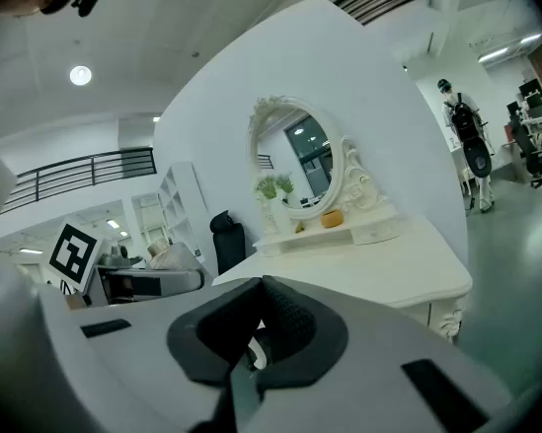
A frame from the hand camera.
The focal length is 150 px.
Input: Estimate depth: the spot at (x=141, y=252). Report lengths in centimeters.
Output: 247.5 cm
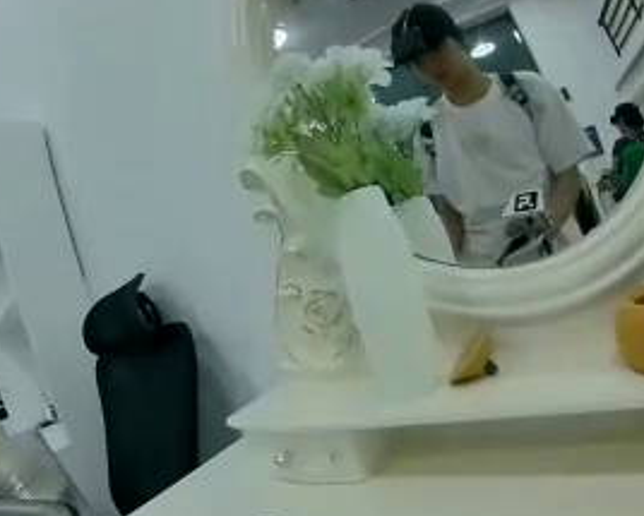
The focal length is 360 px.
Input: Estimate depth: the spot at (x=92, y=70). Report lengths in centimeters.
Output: 92.1 cm
